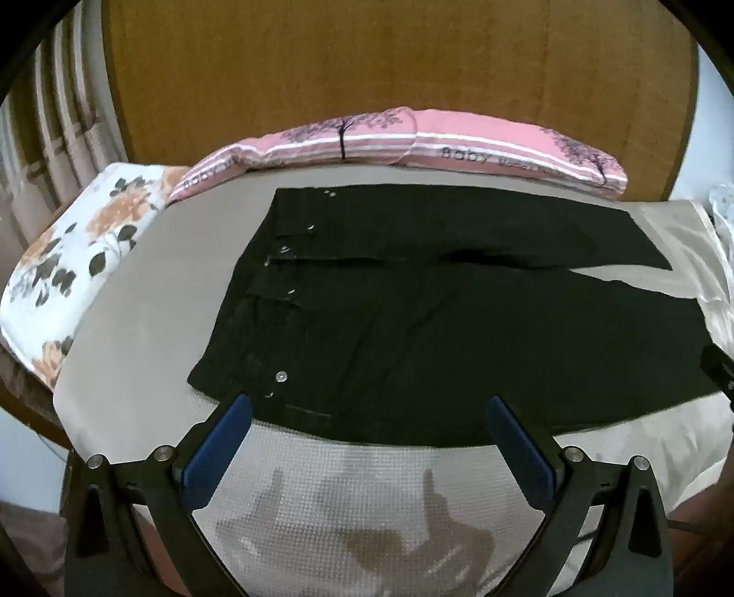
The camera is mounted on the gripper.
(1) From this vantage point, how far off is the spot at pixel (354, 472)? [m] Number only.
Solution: 0.182
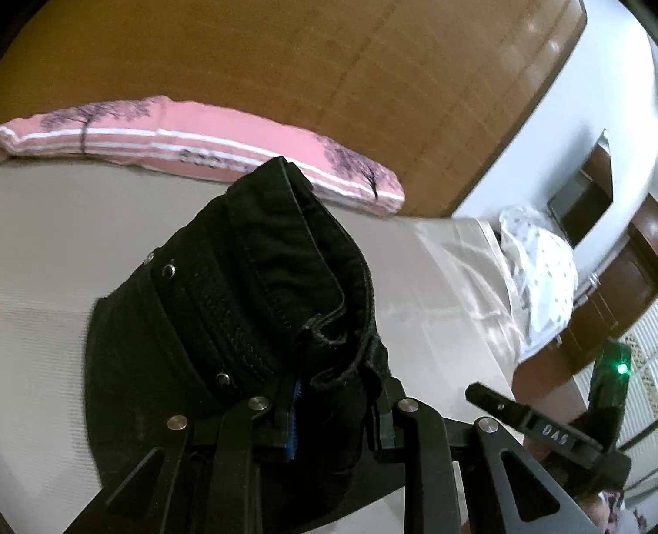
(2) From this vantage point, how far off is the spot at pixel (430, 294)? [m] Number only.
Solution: 0.503
